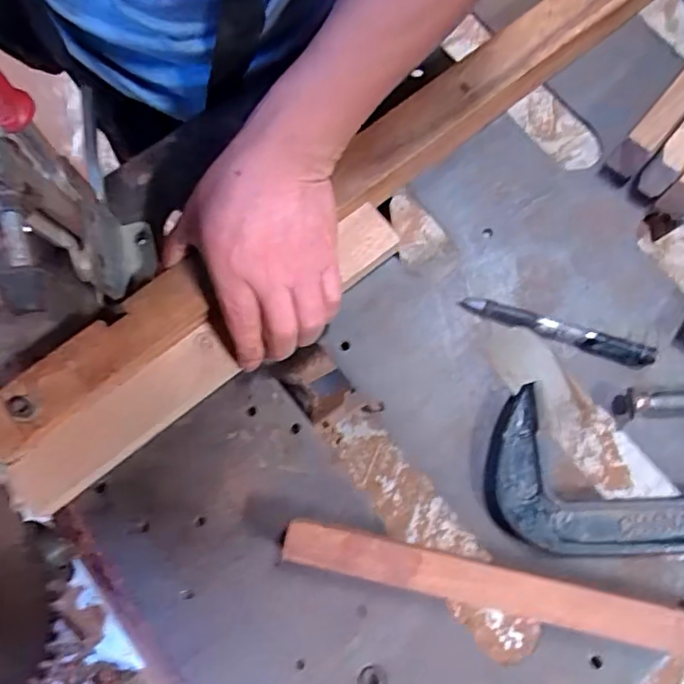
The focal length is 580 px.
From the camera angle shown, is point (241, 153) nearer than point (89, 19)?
Yes

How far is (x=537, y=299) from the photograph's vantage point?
0.422 meters

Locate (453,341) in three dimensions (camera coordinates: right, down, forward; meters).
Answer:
(0.081, 0.000, 0.422)

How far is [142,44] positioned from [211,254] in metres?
0.172

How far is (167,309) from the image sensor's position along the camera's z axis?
0.389m

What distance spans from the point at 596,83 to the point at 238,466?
0.409 meters

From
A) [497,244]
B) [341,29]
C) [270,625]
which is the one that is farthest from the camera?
[497,244]

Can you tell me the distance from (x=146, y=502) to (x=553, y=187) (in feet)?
1.247

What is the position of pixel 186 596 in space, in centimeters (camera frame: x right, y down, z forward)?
(-10.3, 16.9, 38.6)

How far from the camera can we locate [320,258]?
376mm

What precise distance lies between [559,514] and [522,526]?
25 millimetres

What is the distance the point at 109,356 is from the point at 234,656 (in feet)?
0.694

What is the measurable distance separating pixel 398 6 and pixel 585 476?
1.056 ft

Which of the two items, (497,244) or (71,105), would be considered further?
(71,105)

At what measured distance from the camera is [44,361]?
0.382 meters

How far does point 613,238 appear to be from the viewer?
43.8cm

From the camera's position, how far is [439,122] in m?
0.413

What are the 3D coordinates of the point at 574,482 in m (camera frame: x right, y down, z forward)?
(0.155, 0.094, 0.388)

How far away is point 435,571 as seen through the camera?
34.7cm

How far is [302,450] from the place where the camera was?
410 mm

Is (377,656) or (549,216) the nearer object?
(377,656)

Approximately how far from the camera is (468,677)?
1.210ft

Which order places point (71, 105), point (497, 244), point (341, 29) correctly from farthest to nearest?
1. point (71, 105)
2. point (497, 244)
3. point (341, 29)
